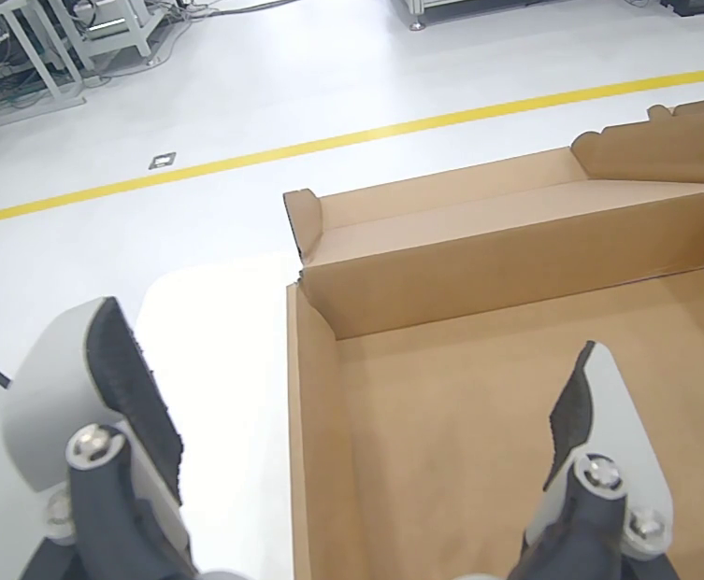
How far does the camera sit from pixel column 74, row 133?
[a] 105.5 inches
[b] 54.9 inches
[a]

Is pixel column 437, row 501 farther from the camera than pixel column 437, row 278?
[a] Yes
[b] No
[b]

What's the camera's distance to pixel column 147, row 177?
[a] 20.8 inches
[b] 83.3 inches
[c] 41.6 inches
[b]

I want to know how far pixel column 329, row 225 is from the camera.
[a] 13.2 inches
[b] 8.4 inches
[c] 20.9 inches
[c]

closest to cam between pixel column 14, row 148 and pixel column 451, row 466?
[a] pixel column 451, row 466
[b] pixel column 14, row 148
[a]

